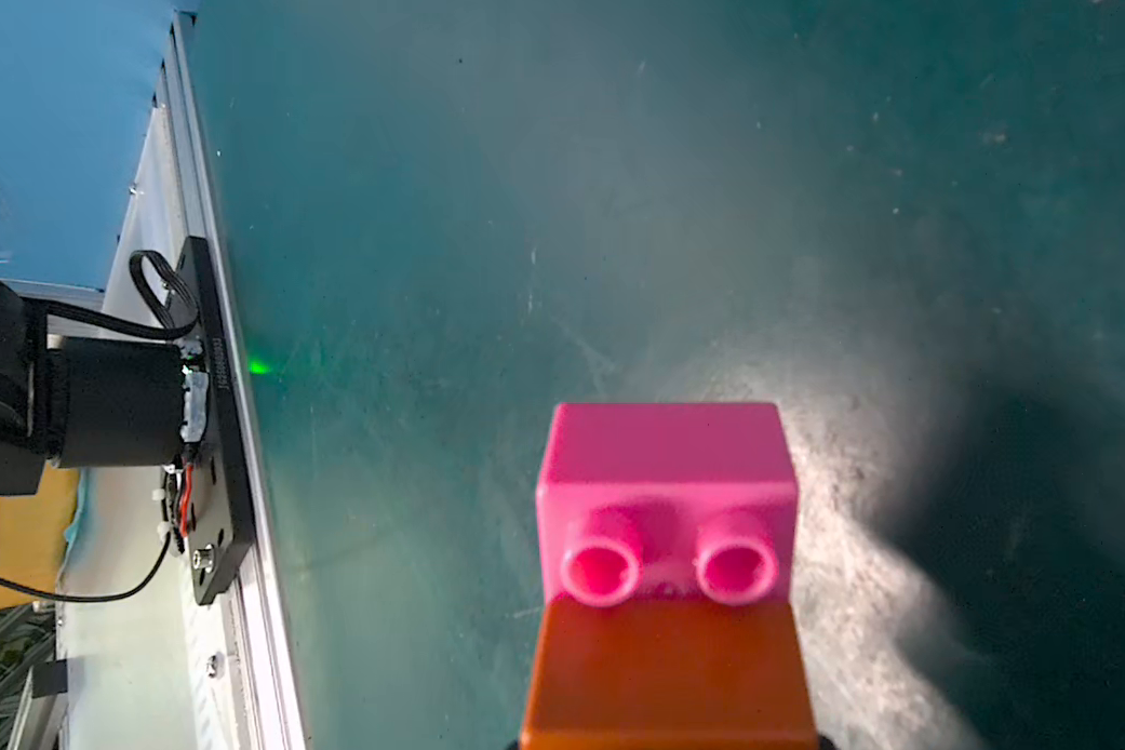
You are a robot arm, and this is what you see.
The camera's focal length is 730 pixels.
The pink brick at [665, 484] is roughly 3 cm across.
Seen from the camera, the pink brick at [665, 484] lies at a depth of 9 cm.
